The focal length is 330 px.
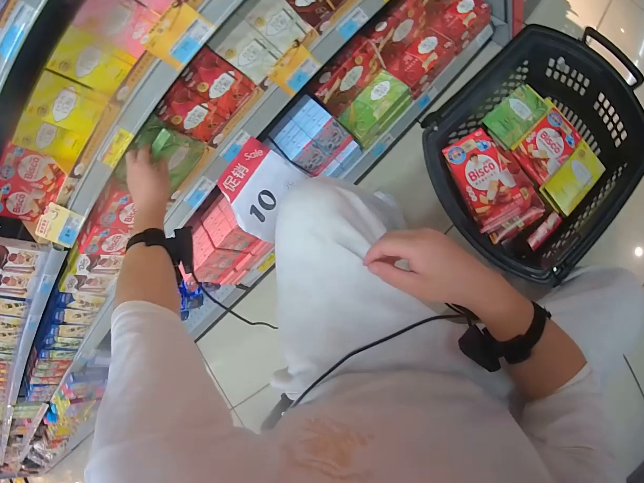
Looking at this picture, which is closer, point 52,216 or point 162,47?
point 162,47

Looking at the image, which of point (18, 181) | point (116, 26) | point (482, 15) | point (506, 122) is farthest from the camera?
point (482, 15)

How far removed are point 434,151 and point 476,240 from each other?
0.18 metres

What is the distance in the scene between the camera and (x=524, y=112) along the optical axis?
1.909 ft

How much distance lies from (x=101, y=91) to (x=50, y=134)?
138 millimetres

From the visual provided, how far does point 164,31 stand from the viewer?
1.292 ft

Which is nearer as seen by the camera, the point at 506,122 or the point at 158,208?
the point at 158,208

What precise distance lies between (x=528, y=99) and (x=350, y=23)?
0.44 m

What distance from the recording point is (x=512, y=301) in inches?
11.96

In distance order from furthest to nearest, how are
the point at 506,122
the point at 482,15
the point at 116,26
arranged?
the point at 482,15, the point at 506,122, the point at 116,26

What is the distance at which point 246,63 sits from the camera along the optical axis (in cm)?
56.2

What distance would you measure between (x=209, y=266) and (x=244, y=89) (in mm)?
518

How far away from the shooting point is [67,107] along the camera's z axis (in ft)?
1.29

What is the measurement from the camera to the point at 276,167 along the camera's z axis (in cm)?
74.6

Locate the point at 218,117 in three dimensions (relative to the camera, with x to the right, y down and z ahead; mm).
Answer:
(-213, -261, 625)

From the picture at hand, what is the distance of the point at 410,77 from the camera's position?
797 millimetres

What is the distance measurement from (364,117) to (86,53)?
69.5cm

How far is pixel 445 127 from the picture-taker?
573 millimetres

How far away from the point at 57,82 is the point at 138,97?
0.511 ft

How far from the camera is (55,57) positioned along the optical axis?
321mm

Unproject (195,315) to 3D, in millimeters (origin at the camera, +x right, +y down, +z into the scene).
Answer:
(-476, 292, 1159)

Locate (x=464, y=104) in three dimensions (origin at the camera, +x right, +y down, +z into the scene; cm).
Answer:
(29.0, -25.9, 55.8)
